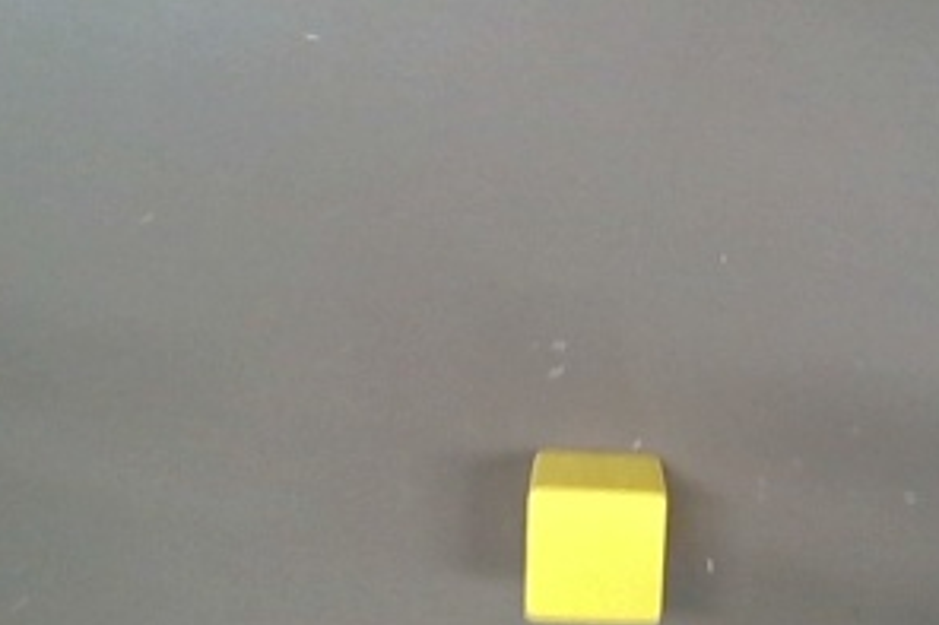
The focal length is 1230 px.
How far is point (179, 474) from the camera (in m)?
0.49
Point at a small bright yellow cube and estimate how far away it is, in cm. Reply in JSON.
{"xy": [594, 499], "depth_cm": 44.3}
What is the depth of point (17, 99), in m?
0.47
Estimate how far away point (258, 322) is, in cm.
48.1
